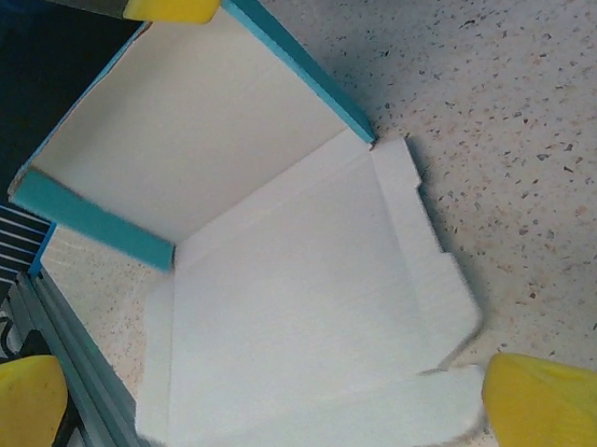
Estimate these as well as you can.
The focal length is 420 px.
**Report the distance the narrow blue strip near (39, 194) lies ahead of the fingertips along the gripper's heading. Measure in cm.**
19.8 cm

**How far apart sideways are the gripper tips and the narrow blue strip near (39, 194), and in what direction (cm)?**
Left 15.9 cm

